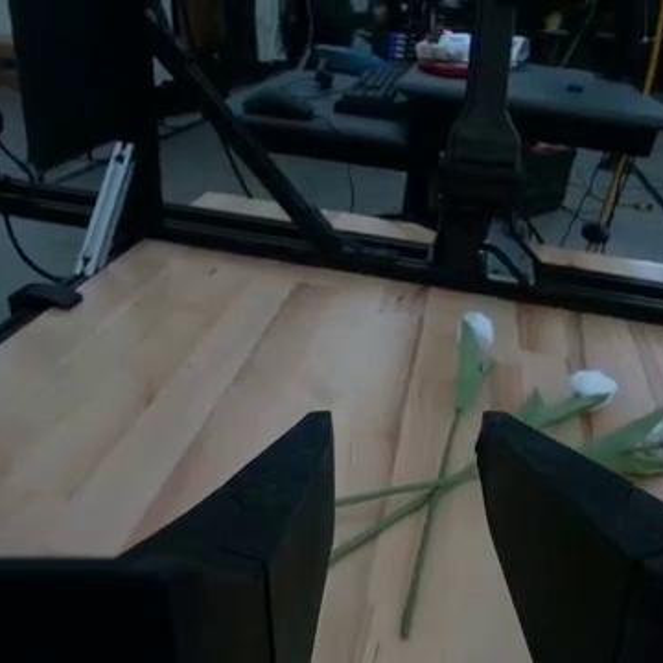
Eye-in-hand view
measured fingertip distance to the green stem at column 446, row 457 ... 320 mm.
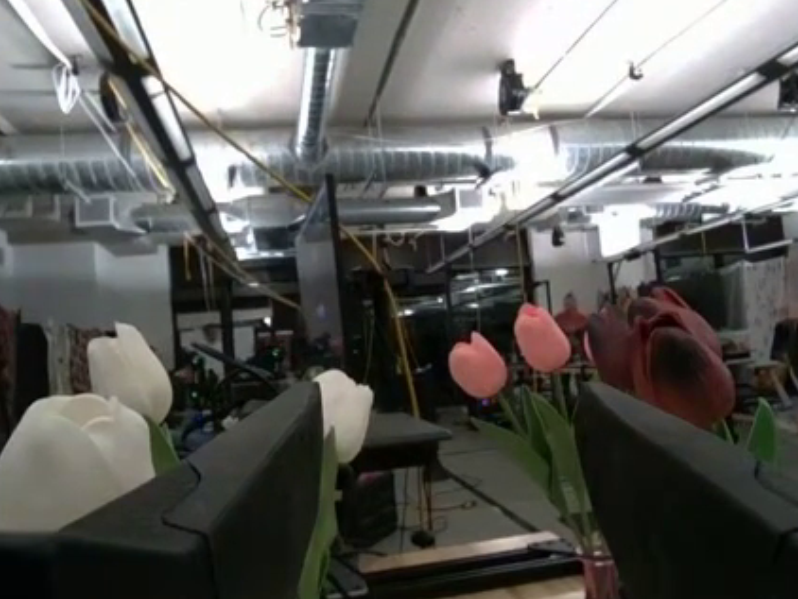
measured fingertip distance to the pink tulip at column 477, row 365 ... 343 mm.
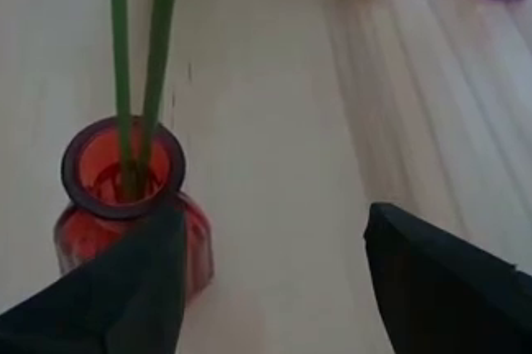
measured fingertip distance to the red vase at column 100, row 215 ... 69 mm.
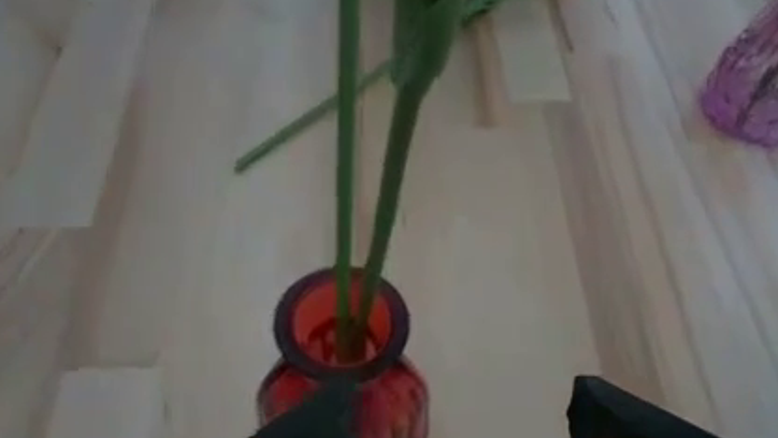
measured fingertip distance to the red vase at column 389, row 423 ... 96 mm.
